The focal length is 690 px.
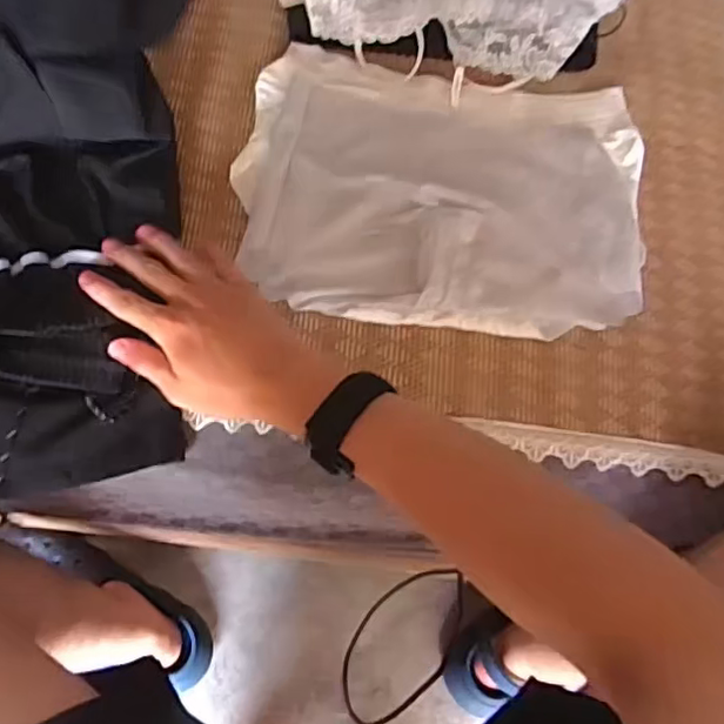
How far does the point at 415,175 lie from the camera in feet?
1.947

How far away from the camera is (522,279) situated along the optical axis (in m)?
0.582

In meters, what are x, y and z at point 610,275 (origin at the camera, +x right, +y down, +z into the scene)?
(0.198, -0.071, 0.607)

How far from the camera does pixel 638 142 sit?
64.9 cm

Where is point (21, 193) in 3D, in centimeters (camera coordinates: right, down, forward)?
(-27.2, -13.5, 51.5)

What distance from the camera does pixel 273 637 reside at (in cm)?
86.1

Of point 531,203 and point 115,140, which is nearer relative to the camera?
point 115,140

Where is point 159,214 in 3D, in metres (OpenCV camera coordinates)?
(-0.159, -0.114, 0.518)

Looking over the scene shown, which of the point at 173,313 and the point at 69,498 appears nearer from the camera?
the point at 173,313

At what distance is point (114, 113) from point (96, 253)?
10.9 centimetres

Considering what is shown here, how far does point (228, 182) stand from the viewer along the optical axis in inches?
22.69

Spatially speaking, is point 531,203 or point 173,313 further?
point 531,203

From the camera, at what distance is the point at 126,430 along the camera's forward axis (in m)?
0.495

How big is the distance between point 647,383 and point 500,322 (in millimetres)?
132

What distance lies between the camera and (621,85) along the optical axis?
67.7cm

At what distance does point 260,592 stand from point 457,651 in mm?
249

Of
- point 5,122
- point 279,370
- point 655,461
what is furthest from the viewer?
point 655,461

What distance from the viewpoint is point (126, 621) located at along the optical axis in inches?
27.44

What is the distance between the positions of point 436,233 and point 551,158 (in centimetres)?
13.4

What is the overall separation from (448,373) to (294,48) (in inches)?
12.97

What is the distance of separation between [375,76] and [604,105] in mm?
210

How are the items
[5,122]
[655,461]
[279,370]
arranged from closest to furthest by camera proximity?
[279,370] < [5,122] < [655,461]

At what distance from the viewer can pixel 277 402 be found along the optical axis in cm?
44.1
